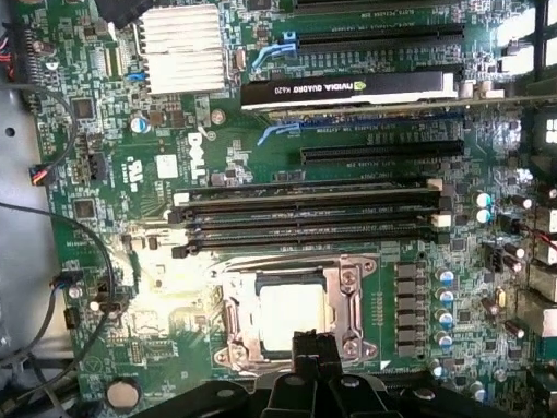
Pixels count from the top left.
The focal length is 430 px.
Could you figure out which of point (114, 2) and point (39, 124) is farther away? As for point (114, 2) and point (39, 124), the farther away is point (39, 124).
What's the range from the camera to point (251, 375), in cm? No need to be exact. Point (251, 375) sits 27 centimeters from the camera.
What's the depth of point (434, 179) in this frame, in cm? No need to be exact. The image puts point (434, 179) at a depth of 23 centimeters.
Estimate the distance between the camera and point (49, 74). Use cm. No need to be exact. The estimated depth of point (49, 74) from the camera is 25 centimeters.
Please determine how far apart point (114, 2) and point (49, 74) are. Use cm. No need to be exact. Taking depth into account, point (114, 2) and point (49, 74) are 9 centimeters apart.
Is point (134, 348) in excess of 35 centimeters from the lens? no
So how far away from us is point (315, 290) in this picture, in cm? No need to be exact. The range from the camera to point (315, 290) is 26 centimeters.
